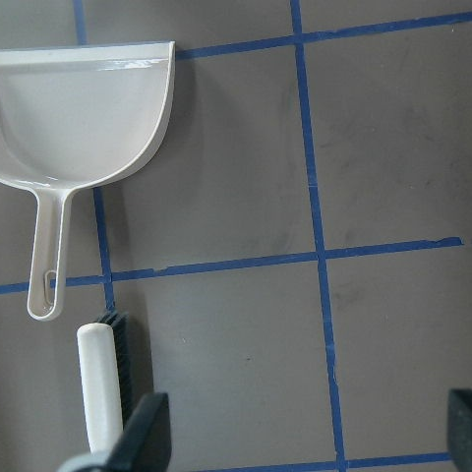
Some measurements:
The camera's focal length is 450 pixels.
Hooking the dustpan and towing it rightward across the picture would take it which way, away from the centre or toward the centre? Toward the centre
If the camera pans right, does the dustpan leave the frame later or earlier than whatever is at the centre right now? Earlier
